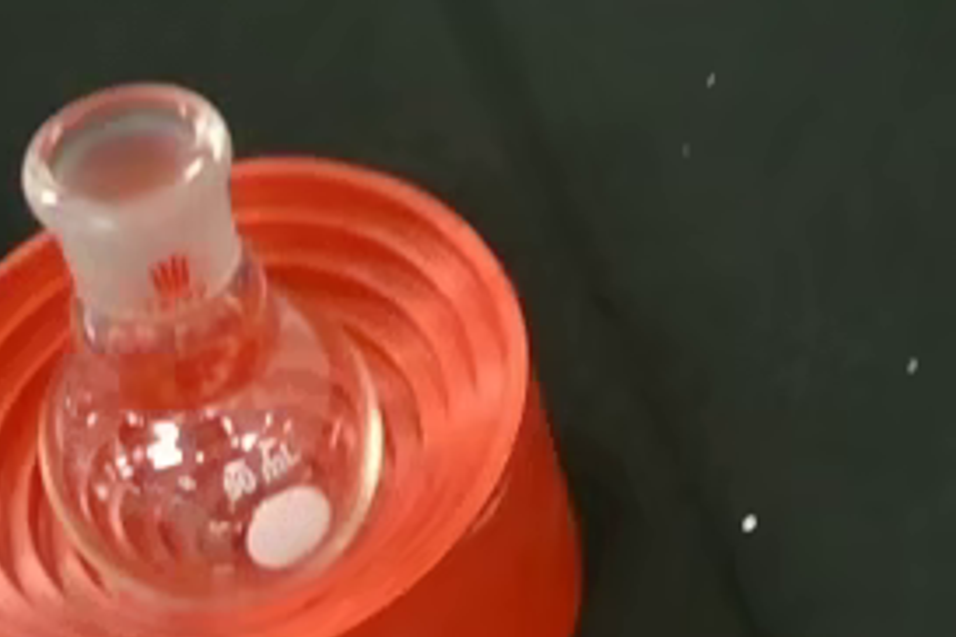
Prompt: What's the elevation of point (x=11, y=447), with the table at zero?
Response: 3.3 cm

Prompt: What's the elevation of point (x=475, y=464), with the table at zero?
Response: 4.6 cm

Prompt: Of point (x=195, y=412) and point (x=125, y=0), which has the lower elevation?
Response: Point (x=125, y=0)

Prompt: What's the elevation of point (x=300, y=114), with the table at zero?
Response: 0.0 cm

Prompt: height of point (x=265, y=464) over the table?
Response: 5.1 cm

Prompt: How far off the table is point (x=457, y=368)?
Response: 4.0 cm

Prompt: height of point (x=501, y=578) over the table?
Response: 3.2 cm

